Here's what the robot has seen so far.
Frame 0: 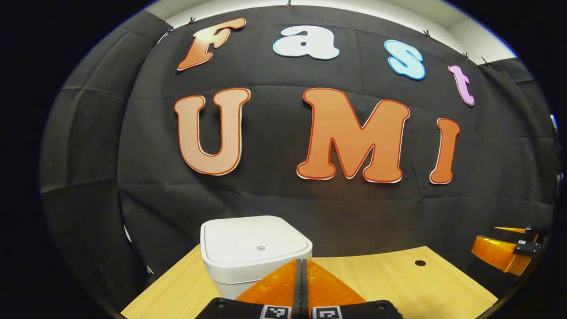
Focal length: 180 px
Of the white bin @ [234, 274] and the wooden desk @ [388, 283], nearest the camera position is the white bin.
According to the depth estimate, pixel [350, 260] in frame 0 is 25 in from the camera.
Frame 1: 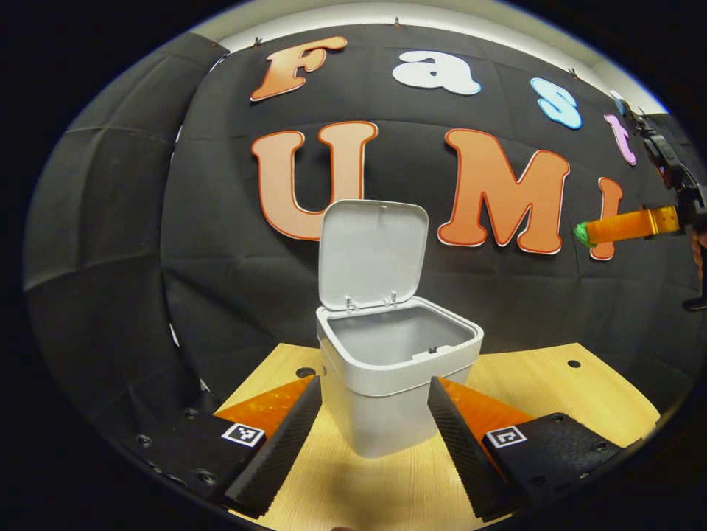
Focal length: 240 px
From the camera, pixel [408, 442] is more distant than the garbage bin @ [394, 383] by 3 in.
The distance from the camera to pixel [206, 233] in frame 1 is 24 in.
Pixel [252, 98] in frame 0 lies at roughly 23 in from the camera.
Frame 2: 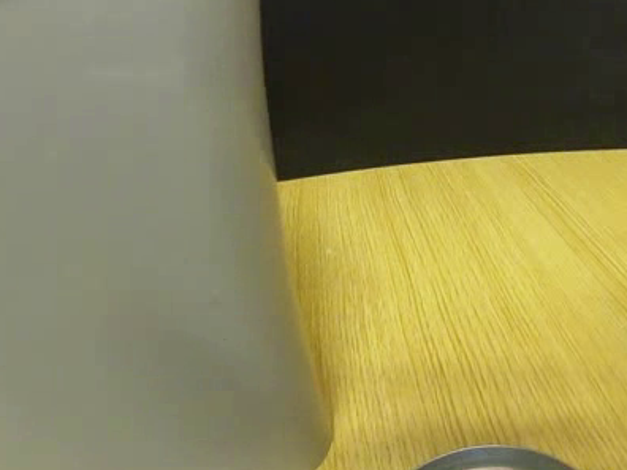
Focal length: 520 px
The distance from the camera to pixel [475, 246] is 16 in.
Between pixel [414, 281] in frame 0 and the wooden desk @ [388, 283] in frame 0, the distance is 5 in.
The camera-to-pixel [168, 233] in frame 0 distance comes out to 28 in.
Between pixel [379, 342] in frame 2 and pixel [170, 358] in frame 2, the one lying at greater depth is pixel [379, 342] in frame 2.
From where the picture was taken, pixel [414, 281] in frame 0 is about 15 in away.
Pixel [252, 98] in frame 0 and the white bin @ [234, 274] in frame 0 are 23 in apart.
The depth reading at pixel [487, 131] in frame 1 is 17 in.
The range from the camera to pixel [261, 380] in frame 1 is 24 in.
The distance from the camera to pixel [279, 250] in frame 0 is 12 in.
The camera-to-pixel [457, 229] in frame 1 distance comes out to 21 in.
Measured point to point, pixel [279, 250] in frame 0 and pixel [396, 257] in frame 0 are 27 in apart.
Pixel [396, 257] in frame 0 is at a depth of 23 in.
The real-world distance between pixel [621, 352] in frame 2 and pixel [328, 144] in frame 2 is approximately 15 in.
